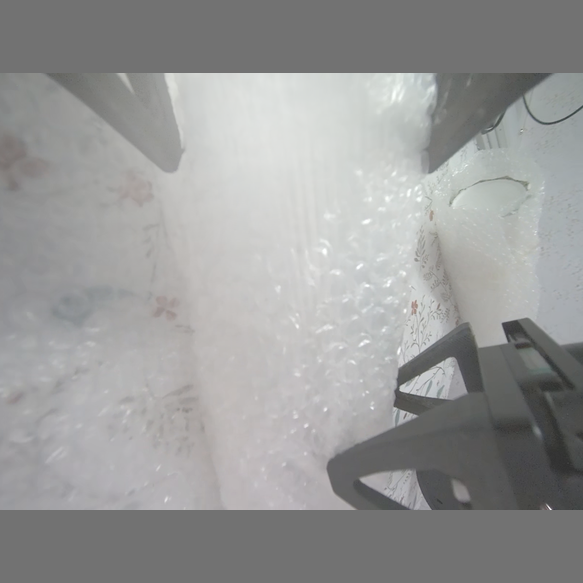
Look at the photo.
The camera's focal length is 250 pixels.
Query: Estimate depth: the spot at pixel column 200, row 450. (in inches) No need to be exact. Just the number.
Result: 6
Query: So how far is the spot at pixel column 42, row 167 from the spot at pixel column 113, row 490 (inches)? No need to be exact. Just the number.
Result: 5
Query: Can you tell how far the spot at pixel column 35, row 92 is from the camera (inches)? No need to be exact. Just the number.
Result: 3
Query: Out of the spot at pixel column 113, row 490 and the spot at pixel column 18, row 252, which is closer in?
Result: spot at pixel column 18, row 252
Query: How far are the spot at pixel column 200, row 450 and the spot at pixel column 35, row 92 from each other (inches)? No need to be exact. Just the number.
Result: 6
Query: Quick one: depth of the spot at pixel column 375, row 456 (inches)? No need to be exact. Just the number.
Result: 4
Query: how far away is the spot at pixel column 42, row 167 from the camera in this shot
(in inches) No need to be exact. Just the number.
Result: 4
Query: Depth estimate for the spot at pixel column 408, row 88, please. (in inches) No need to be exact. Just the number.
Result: 3
